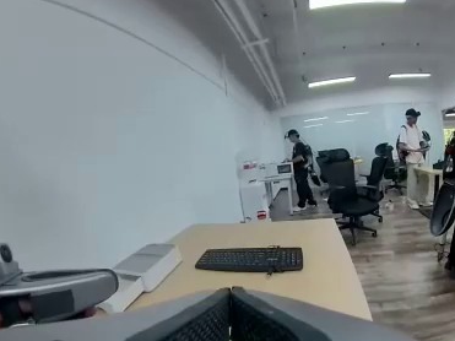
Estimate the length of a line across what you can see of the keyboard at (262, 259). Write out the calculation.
True size: about 42.8 cm
Edges: (196, 263), (302, 258)
Size in the image = sqrt((302 - 196)^2 + (263 - 258)^2) = 106 px
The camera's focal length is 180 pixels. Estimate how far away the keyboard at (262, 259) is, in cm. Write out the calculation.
Depth = focal length * true size / size in the image = 180 * 42.8 / 106 = 72.7 cm
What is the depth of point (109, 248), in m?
0.752
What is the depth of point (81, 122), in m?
0.650
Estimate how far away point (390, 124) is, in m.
3.848
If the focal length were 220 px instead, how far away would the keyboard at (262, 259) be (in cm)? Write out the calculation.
Depth = focal length * true size / size in the image = 220 * 42.8 / 106 = 88.8 cm
